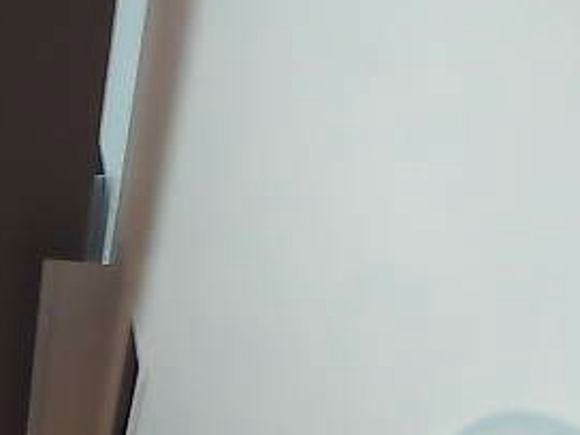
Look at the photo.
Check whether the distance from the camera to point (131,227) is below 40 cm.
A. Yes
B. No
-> B
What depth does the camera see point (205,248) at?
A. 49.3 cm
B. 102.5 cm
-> A
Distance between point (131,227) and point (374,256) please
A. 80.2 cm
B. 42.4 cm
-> B
